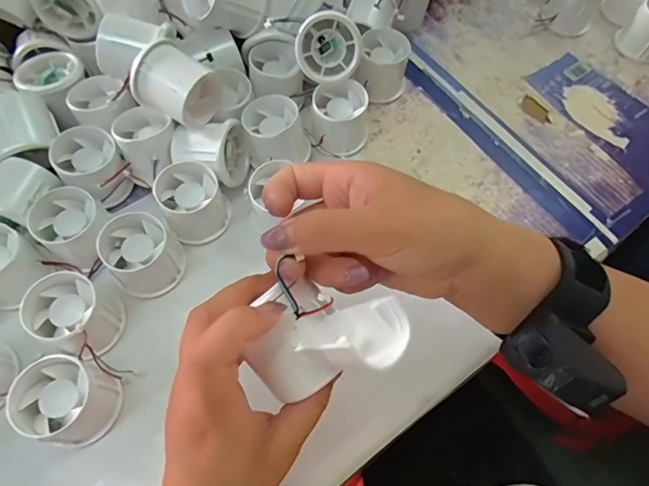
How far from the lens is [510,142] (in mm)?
453

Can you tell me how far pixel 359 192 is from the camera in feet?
0.75

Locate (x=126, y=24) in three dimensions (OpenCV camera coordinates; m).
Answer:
(-0.164, -0.181, 0.365)

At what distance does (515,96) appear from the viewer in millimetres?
481

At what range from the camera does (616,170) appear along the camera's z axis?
1.458 ft

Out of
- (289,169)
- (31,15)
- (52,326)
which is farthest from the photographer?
(31,15)

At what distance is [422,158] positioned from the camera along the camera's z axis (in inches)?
17.24

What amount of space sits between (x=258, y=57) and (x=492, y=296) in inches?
12.74

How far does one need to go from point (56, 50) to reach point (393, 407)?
1.447ft

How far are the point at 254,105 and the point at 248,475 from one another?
0.30 metres

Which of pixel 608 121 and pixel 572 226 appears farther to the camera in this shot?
pixel 608 121

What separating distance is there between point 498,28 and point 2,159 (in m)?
0.54

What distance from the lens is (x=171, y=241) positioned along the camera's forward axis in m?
0.38

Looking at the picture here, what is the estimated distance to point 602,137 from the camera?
467 millimetres

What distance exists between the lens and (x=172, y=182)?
371mm

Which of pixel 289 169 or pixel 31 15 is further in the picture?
pixel 31 15

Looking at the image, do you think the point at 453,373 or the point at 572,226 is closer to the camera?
the point at 453,373

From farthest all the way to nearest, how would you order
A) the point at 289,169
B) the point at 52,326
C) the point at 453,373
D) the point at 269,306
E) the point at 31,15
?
1. the point at 31,15
2. the point at 453,373
3. the point at 52,326
4. the point at 289,169
5. the point at 269,306

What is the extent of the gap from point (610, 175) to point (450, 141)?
163 millimetres

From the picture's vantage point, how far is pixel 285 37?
41.6 centimetres

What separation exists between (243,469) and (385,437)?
14.5 centimetres

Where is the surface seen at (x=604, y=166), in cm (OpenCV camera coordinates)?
(28.2, -7.7, 44.6)

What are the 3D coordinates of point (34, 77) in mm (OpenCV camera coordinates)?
(-263, -150, 401)
